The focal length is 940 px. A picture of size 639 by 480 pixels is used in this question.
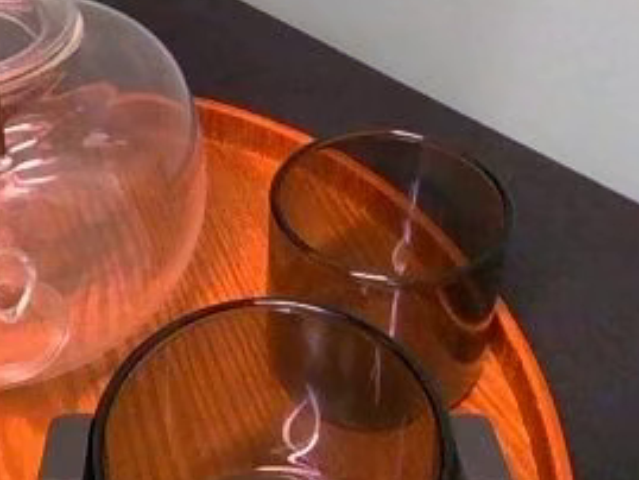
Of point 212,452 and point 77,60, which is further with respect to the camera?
point 77,60

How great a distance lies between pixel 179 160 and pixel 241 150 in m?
0.095

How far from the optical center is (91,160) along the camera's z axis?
0.832 ft

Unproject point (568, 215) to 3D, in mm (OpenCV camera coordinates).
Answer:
(93, -10, 363)

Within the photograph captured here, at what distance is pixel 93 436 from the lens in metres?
0.171

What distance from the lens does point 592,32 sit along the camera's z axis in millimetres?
364

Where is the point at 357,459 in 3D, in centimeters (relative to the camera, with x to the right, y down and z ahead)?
(0.7, 4.5, 20.0)

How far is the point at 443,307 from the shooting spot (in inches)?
9.69

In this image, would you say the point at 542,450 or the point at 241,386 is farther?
the point at 542,450

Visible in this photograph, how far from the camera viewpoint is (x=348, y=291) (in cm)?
24.2

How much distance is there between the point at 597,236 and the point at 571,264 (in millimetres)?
21

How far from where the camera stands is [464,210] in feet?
0.912

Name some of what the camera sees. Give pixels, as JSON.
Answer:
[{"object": "glass", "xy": [269, 457]}]

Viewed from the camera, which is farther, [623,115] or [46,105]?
[623,115]

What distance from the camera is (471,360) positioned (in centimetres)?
27.4

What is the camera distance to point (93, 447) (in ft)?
0.557

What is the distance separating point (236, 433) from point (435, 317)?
6.9 centimetres

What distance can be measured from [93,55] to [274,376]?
4.89 inches
